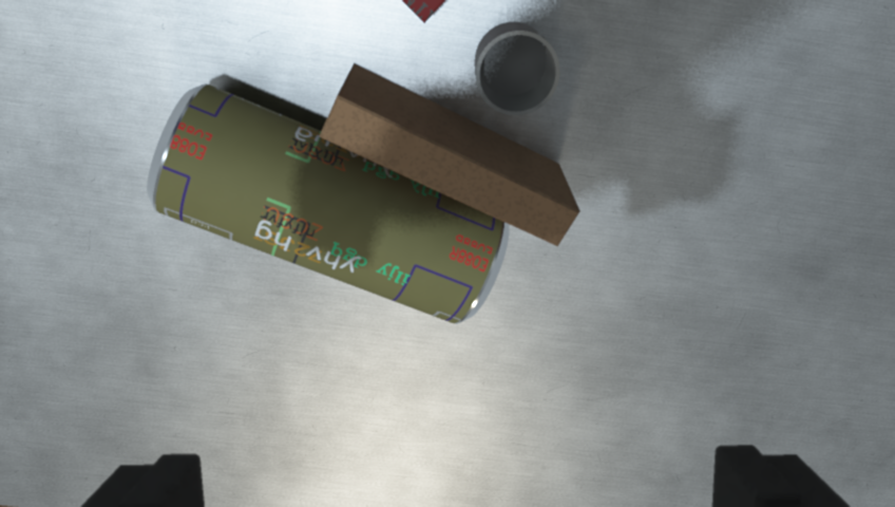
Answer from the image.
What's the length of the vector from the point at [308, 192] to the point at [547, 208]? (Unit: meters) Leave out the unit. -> 0.087
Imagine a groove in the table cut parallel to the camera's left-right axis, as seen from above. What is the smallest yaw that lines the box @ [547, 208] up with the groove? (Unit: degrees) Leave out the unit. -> 27
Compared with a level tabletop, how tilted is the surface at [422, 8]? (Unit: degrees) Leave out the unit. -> 1
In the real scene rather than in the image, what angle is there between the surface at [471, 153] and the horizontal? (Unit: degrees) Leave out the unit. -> 89
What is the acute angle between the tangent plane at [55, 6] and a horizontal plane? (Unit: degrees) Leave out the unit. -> 0
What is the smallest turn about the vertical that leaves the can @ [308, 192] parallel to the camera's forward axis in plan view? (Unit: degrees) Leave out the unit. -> 65
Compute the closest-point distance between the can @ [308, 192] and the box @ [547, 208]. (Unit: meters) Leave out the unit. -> 0.005
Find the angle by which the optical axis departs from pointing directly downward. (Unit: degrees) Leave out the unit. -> 27
